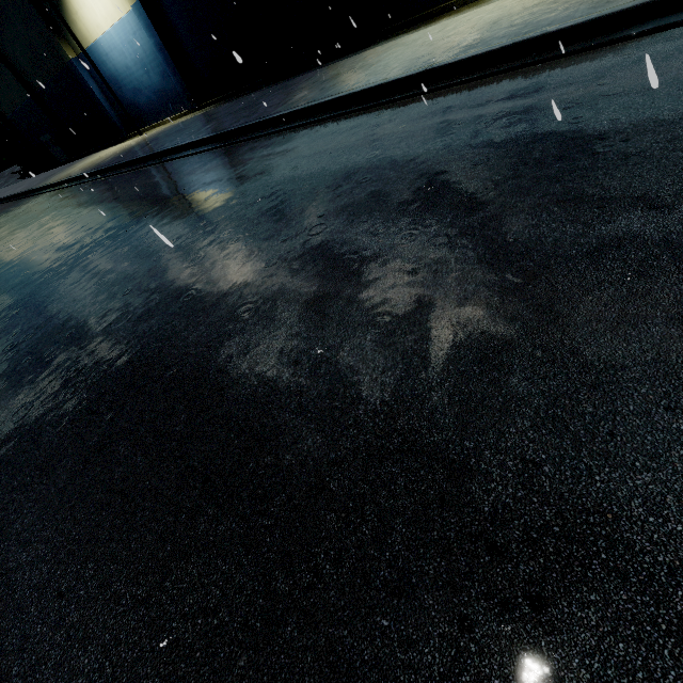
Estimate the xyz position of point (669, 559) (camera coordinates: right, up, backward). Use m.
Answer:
(1.15, -0.77, -1.20)

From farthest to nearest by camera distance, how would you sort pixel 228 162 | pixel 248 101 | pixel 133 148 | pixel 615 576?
pixel 133 148 > pixel 248 101 > pixel 228 162 > pixel 615 576

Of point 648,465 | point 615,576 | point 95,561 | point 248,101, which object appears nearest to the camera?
point 615,576

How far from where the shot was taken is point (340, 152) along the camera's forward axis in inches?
225

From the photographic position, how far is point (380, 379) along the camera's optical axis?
2.18 meters

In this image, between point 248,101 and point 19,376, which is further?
point 248,101

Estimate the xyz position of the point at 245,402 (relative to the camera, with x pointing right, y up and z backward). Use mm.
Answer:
(-688, -442, -2459)

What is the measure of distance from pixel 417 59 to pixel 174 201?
6139 mm

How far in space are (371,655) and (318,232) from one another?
3633mm

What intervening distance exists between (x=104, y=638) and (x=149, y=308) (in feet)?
10.7

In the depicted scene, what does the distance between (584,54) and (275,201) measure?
192 inches

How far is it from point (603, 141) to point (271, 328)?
3504 millimetres

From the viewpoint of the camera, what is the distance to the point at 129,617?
1711mm

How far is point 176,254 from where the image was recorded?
5094 millimetres

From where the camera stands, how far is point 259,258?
13.1 ft

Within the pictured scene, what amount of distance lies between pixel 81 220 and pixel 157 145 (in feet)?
20.1

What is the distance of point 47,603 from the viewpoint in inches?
75.6

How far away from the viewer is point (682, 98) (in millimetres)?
3191

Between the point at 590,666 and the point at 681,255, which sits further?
the point at 681,255

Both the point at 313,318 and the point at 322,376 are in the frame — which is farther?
the point at 313,318

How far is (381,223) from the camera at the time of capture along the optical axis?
3564 mm

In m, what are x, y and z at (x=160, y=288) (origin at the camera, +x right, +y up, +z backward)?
(-2.34, 0.68, -4.42)

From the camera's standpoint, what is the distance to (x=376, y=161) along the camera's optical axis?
4.84m
